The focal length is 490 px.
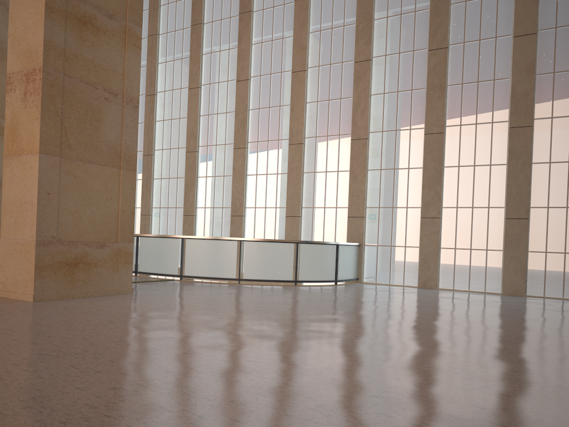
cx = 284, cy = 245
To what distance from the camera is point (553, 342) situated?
361 inches

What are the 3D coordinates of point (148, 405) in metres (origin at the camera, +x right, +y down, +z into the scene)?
(-1.33, 1.55, 4.80)

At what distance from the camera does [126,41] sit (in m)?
13.8

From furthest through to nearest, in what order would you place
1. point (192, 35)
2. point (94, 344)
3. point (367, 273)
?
point (192, 35)
point (367, 273)
point (94, 344)

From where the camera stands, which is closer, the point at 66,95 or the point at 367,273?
the point at 66,95

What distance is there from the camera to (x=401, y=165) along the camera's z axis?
69.7 feet

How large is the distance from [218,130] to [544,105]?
1549 centimetres

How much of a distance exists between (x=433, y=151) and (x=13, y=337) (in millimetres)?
17325

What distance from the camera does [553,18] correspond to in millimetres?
18401

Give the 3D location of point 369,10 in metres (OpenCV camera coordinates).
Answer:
(3.78, -10.50, 21.95)

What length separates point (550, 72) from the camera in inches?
725

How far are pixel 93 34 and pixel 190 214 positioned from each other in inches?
579

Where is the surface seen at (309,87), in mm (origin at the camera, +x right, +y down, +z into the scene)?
(1186, -7581, 23580)

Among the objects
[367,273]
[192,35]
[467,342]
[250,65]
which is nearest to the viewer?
[467,342]

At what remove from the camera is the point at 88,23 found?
41.6 ft

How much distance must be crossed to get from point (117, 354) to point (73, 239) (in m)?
6.77

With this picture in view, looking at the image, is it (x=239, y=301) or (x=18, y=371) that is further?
(x=239, y=301)

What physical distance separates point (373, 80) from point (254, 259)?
32.6ft

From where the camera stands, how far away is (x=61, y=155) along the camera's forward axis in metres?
12.2

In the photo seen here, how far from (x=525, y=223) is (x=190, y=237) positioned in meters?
12.8

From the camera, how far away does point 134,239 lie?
20596 millimetres

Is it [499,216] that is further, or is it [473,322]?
[499,216]

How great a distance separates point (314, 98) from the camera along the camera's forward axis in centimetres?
2342
